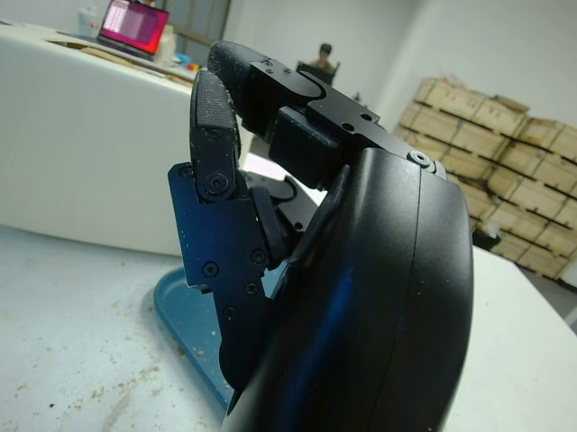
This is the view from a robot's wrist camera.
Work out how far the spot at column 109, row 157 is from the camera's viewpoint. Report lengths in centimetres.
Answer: 21.8 cm.
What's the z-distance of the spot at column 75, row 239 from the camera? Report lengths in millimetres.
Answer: 258 mm.
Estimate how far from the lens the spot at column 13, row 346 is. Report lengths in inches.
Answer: 6.7 in.
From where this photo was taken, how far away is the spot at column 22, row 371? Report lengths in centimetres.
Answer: 16.0 cm.
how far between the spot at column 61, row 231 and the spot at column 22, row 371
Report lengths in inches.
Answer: 5.0 in.
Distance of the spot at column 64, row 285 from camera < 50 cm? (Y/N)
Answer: Y.
